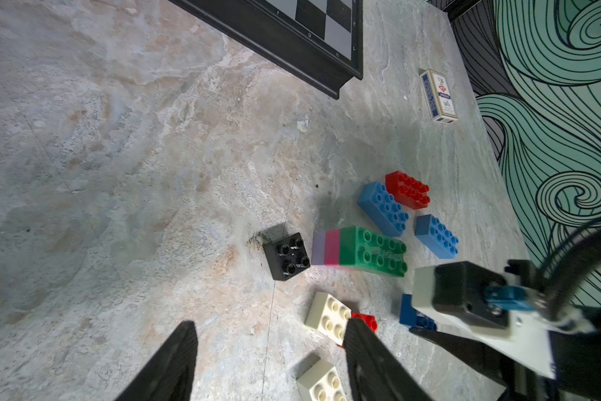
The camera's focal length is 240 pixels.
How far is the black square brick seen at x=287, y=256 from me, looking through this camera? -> About 207 millimeters
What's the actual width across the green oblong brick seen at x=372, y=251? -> About 32 millimeters
